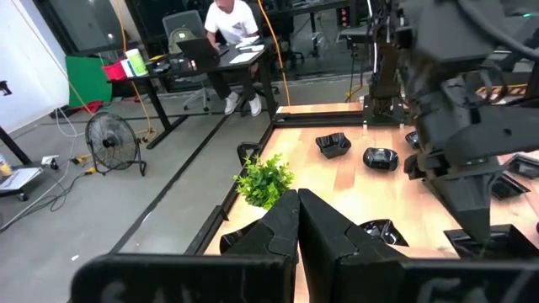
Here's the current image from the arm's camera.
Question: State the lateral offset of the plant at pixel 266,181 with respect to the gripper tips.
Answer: 22 millimeters to the left

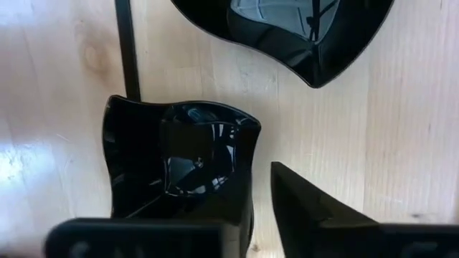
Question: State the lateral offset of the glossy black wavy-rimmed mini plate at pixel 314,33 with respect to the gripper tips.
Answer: 26 millimeters to the right

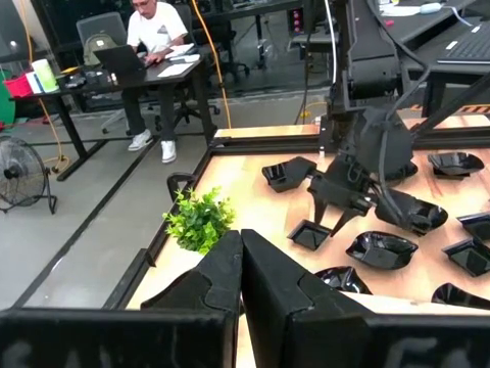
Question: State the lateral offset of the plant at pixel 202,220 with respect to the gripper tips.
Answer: 22 millimeters to the left

